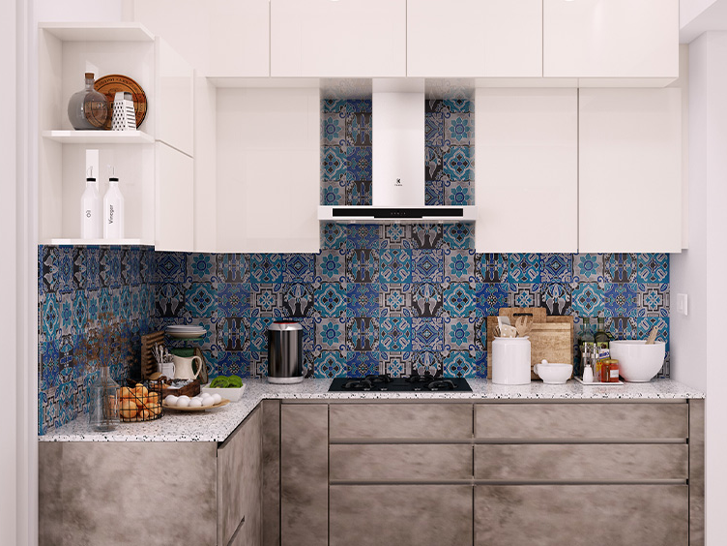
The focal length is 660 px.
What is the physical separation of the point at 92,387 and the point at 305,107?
161 cm

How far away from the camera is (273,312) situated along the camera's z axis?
356 centimetres

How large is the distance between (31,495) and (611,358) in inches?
102

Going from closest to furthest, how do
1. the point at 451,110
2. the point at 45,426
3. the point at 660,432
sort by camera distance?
the point at 45,426 → the point at 660,432 → the point at 451,110

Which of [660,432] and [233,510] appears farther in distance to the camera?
[660,432]

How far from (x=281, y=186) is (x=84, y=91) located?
3.44ft

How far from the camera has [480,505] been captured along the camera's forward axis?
2.99 meters

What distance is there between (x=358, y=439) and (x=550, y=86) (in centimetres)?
191

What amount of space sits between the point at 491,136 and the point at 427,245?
2.21 ft

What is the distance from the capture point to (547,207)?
318cm

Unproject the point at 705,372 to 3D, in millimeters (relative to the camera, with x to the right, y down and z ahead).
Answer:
(1583, 459, 3001)

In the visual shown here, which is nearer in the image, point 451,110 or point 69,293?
point 69,293

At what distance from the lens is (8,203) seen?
7.28 feet

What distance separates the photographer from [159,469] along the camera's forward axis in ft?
7.59

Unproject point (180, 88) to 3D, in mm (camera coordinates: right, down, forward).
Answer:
(-747, -753, 2747)

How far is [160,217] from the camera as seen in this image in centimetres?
248

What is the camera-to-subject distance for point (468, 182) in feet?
11.5

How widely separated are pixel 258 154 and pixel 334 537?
182cm

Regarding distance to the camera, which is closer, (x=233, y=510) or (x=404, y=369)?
(x=233, y=510)

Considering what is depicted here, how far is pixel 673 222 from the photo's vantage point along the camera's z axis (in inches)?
125

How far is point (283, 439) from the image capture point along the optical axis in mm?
3036

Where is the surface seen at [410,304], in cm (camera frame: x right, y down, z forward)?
(25, 17, 354)

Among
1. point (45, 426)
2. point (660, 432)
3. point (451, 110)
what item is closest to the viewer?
point (45, 426)
